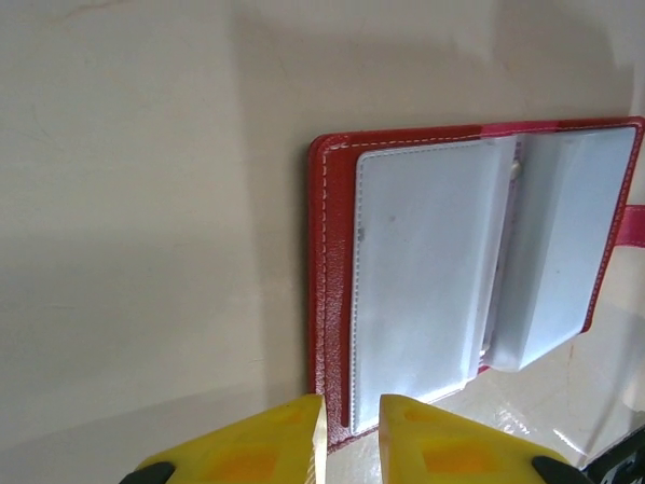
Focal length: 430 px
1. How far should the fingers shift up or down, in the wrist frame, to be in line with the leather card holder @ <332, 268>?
up: 21 mm
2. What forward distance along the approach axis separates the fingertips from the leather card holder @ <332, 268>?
31 mm
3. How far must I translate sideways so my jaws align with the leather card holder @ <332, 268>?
left: 5 mm
